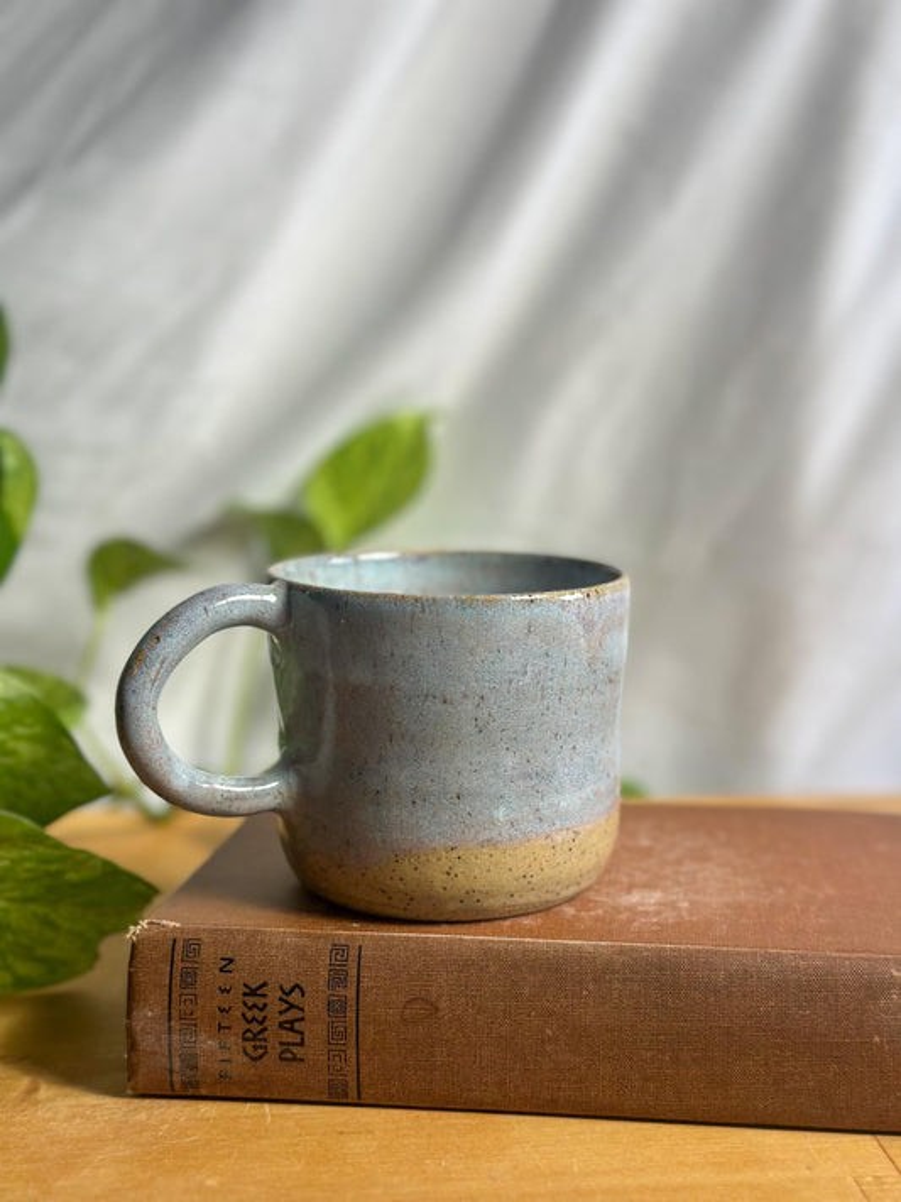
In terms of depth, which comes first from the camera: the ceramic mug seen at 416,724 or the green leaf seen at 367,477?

ceramic mug

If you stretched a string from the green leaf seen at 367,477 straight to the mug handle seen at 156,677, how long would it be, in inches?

8.4

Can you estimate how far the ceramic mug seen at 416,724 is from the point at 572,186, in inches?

10.8

